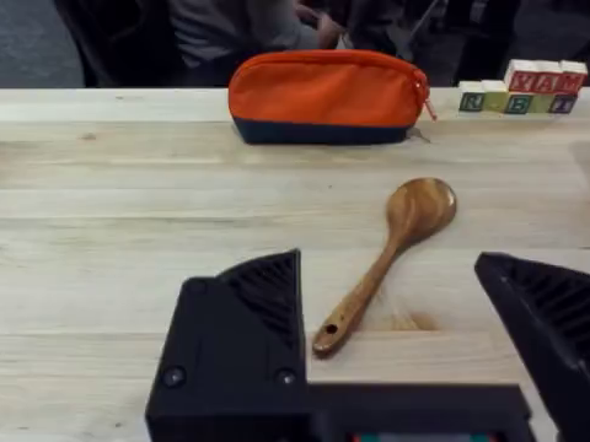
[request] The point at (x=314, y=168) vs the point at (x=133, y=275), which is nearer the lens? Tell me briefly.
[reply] the point at (x=133, y=275)
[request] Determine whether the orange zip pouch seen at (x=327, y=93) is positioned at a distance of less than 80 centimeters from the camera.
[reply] yes
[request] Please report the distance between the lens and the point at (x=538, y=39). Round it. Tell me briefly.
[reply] Depth: 281 centimeters.
